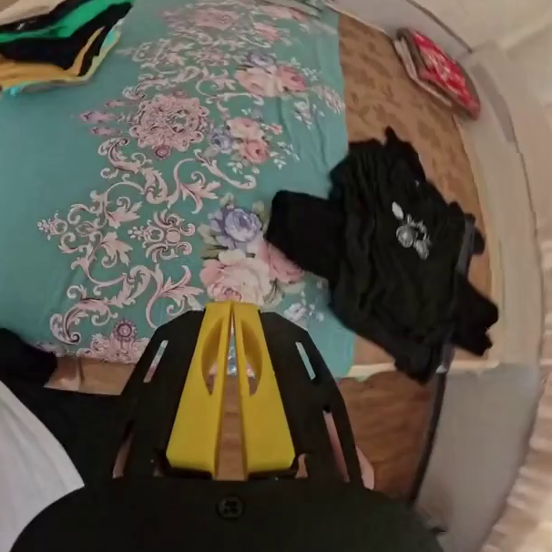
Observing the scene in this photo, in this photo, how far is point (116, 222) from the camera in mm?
602

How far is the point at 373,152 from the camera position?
1.02m

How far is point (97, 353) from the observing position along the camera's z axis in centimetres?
52.0

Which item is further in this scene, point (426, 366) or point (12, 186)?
point (426, 366)

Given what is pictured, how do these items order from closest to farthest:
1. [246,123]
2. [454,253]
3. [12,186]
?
[12,186] < [246,123] < [454,253]

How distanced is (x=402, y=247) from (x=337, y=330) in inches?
16.65

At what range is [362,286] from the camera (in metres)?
0.77

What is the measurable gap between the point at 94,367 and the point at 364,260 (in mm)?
845

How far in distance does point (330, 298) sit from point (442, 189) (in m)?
0.99

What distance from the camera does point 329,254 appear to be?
760mm

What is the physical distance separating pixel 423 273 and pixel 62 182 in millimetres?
1299

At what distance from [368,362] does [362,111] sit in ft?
3.65

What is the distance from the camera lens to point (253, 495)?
0.04 meters

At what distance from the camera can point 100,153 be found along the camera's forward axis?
0.61 m

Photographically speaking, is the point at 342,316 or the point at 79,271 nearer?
the point at 79,271

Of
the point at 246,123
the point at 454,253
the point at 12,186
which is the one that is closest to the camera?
the point at 12,186

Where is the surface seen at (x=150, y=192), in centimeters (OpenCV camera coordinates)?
(-34.6, -24.7, 65.3)

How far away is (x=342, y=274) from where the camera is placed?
74.6 centimetres

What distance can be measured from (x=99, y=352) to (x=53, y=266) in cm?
27.0

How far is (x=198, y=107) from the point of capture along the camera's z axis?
760 millimetres

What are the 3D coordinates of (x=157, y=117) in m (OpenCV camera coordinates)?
(-0.363, -0.535, 0.700)

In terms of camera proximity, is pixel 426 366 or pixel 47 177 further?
pixel 426 366

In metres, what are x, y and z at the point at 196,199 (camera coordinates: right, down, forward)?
(-0.223, -0.227, 0.701)
